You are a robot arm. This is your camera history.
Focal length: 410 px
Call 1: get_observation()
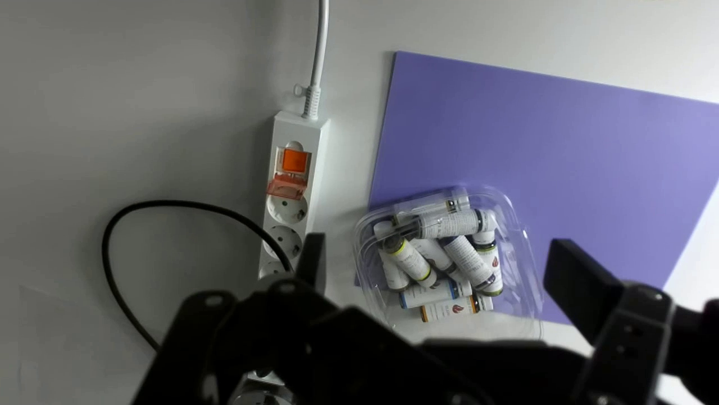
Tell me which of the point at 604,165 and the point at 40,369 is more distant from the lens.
The point at 40,369.
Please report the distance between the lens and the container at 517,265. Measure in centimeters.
45.2 centimetres.
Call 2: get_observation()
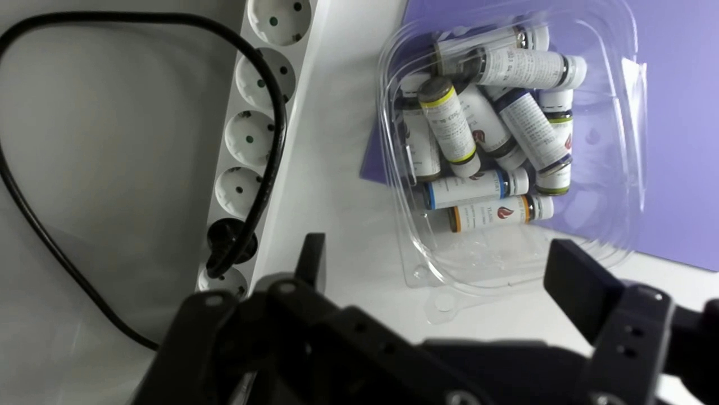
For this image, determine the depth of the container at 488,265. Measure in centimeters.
36.5 centimetres.
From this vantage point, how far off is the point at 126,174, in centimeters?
35.0 centimetres.
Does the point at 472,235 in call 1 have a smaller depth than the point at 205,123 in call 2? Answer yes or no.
No.
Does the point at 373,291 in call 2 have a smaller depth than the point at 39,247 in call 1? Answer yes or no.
Yes.
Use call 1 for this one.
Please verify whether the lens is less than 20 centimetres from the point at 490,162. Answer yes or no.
No.
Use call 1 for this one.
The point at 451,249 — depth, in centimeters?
41.6 centimetres.
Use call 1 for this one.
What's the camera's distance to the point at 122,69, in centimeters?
40.6 centimetres.
